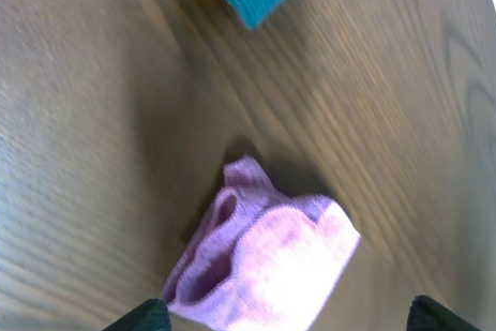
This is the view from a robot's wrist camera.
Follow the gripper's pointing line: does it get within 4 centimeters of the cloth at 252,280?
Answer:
no
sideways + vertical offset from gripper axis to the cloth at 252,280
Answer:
left: 0.8 inches / down: 3.5 inches
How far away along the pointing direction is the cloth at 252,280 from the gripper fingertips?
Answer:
about 4.7 inches
